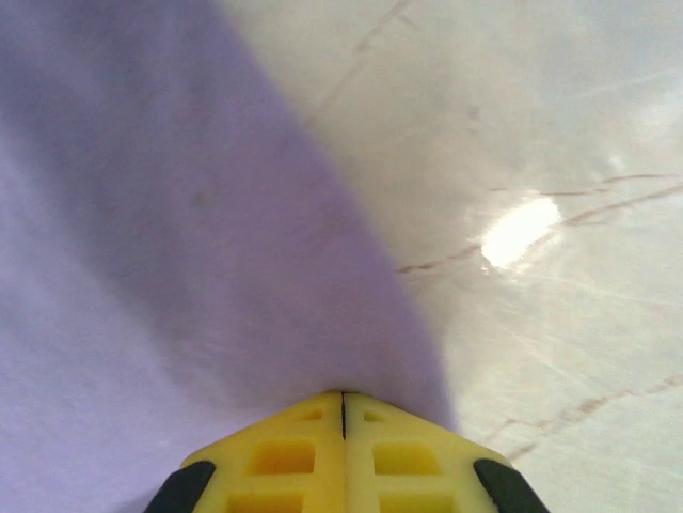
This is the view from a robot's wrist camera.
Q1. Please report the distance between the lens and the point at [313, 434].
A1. 7.2 centimetres from the camera.

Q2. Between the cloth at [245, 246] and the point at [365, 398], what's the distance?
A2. About 3.9 centimetres.

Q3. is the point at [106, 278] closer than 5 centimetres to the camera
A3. nope

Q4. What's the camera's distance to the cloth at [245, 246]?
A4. About 8.0 centimetres.

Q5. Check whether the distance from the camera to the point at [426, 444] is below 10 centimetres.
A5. yep

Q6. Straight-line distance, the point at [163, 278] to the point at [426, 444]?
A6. They're about 5.8 centimetres apart.

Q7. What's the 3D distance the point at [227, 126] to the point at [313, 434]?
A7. About 5.5 centimetres.

